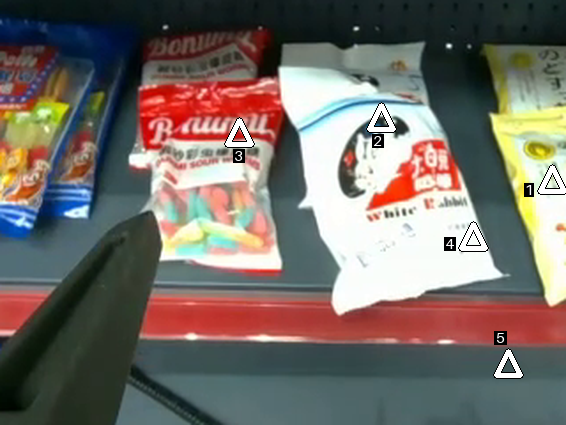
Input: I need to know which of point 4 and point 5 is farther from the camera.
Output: Point 5.
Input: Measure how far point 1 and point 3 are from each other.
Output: 26.4 cm.
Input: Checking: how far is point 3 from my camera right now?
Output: 50.5 cm.
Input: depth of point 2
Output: 45.7 cm.
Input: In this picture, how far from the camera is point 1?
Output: 46.5 cm.
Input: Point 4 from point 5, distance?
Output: 41.9 cm.
